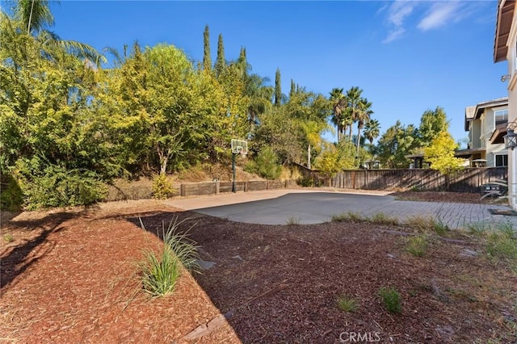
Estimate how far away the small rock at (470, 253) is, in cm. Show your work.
Endpoints: (461, 251), (478, 254)
True size ≈ 26.6 cm
Size in pixels = sqrt((478 - 461)^2 + (254 - 251)^2) = 17 px
Focal length ≈ 230 px
Distance = focal length * true size / size in pixels = 230 * 26.6 / 17 = 359.9 cm
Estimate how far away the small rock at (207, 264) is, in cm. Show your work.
Endpoints: (197, 261), (215, 264)
True size ≈ 25.7 cm
Size in pixels = sqrt((215 - 197)^2 + (264 - 261)^2) = 18 px
Distance = focal length * true size / size in pixels = 230 * 25.7 / 18 = 328.4 cm
